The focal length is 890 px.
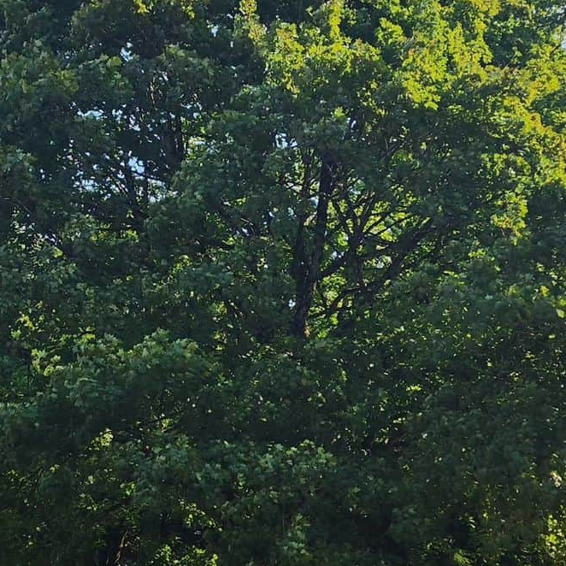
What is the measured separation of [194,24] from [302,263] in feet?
16.7

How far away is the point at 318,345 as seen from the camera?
14.5 metres

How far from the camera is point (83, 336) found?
15167mm

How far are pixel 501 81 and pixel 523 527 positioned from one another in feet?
24.0

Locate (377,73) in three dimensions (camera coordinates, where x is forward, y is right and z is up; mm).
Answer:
(15182, 1591, 3520)

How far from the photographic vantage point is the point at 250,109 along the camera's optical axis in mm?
15759

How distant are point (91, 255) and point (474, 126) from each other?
7.08 m

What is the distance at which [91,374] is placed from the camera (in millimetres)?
13268

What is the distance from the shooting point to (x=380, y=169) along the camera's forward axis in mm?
15628

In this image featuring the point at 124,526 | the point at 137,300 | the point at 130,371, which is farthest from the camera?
the point at 124,526

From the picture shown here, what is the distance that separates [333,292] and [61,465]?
7.32 m

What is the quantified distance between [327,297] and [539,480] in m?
7.59

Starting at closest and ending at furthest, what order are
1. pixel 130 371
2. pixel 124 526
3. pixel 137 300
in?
pixel 130 371 < pixel 137 300 < pixel 124 526

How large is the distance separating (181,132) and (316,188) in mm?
3214

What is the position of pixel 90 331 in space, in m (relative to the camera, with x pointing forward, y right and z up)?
(15.63, -3.39, -0.85)

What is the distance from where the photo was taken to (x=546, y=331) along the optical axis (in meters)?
13.2

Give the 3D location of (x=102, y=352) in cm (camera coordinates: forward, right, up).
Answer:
(1365, -278, -107)

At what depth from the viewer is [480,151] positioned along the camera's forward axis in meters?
15.2

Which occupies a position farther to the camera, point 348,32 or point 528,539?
point 348,32

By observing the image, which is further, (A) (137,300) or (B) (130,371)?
(A) (137,300)

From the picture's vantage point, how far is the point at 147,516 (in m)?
15.6

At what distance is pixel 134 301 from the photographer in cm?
1537

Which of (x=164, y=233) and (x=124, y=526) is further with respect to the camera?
(x=124, y=526)
